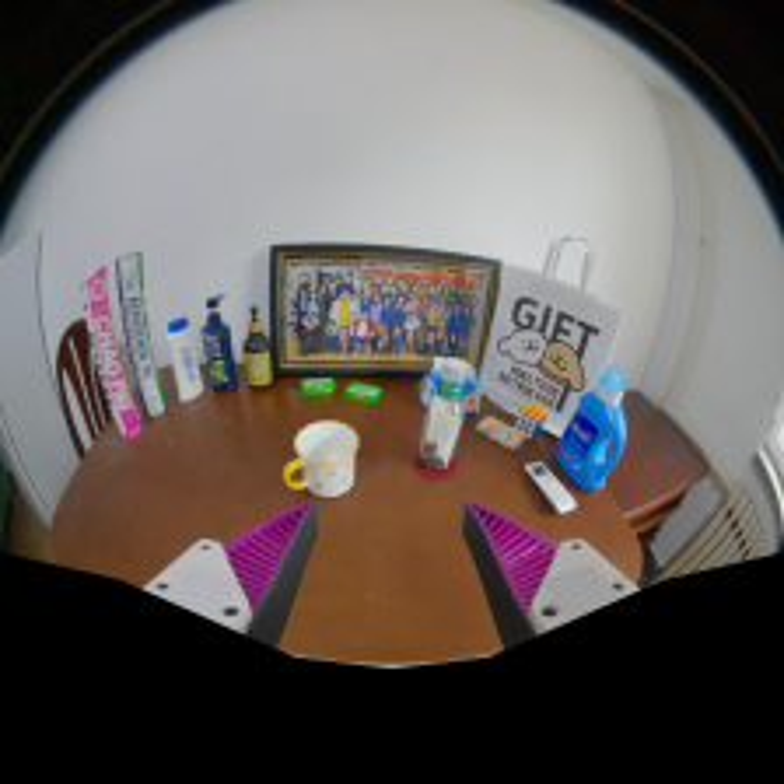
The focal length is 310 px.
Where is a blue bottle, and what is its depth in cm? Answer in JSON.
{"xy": [593, 446], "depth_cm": 48.4}
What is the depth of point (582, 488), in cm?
50.5
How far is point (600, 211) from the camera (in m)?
0.74
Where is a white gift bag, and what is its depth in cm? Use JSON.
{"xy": [551, 341], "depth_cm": 60.5}
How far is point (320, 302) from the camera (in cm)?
73.0
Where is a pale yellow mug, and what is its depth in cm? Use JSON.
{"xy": [327, 449], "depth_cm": 48.4}
